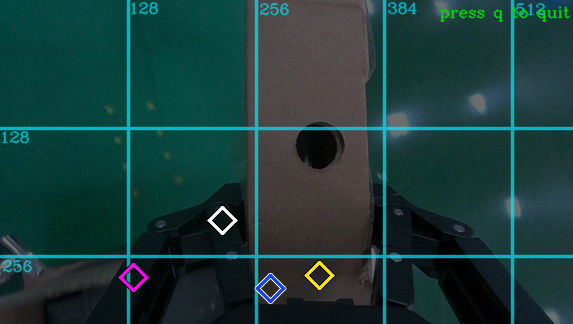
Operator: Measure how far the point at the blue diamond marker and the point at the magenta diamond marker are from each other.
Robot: Estimated: 5.2 centimetres.
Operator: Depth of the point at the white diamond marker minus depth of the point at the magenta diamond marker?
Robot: Looks like 2.7 centimetres.
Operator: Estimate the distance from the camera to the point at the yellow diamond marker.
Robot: It's 11.7 centimetres away.
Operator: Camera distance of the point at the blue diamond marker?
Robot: Roughly 11.5 centimetres from the viewpoint.
